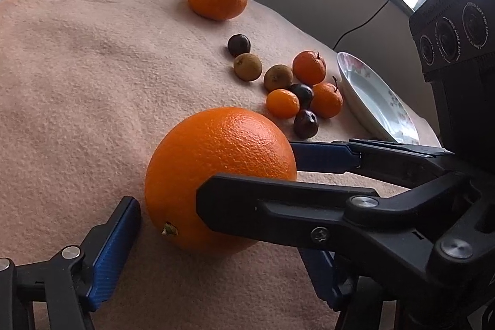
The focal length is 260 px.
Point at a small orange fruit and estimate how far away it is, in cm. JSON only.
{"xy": [281, 102], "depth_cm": 20.6}
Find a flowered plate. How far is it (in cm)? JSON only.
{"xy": [373, 102], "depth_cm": 35.4}
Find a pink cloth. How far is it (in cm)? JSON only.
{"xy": [37, 117], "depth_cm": 11.9}
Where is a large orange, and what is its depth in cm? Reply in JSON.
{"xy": [227, 140], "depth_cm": 9.4}
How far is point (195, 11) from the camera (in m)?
0.276
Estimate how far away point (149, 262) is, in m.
0.105
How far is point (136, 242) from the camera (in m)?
0.109
